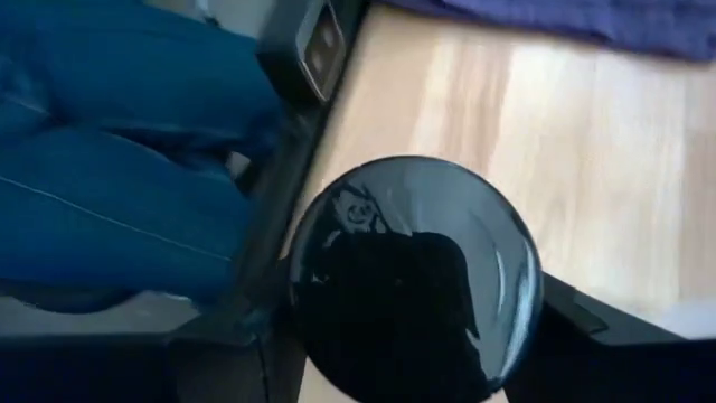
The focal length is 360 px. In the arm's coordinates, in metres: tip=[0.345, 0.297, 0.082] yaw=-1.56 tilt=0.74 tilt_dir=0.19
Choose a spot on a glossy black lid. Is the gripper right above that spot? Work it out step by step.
Glossy black lid: at (408, 274)
Spot straight below the gripper: (392, 262)
Error right in the picture: about 0.006 m
Error up in the picture: about -0.011 m
Picture right, in the arm's axes = (cos(yaw), sin(yaw)) = (cos(-1.56), sin(-1.56)) = (0.011, -1.000)
Picture up, in the arm's axes = (-sin(yaw), cos(yaw)) = (1.000, 0.011)
Move = error right * picture right + error up * picture up = 0.006 * (0.011, -1.000) + (-0.011) * (1.000, 0.011) = (-0.011, -0.006) m
Goal = tip + move = (0.345, 0.297) + (-0.011, -0.006) = (0.334, 0.291) m
Length of the move = sqrt((-0.011)^2 + (-0.006)^2) = 0.013 m
Lined up (within 0.02 m)? 0.013 < 0.02, so yes
